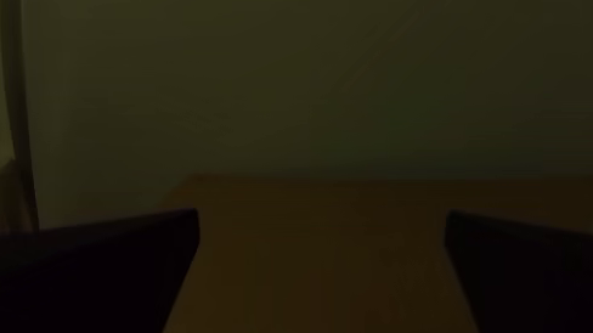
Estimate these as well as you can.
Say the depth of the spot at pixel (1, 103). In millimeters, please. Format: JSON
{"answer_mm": 686}
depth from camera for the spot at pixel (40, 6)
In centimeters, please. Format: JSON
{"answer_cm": 60.5}
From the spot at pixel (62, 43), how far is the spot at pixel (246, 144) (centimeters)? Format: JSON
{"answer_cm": 37.0}
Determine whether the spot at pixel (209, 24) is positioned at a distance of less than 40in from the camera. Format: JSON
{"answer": true}
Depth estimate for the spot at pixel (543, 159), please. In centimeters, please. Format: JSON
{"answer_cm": 56.1}
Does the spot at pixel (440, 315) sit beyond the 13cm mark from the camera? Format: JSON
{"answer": true}
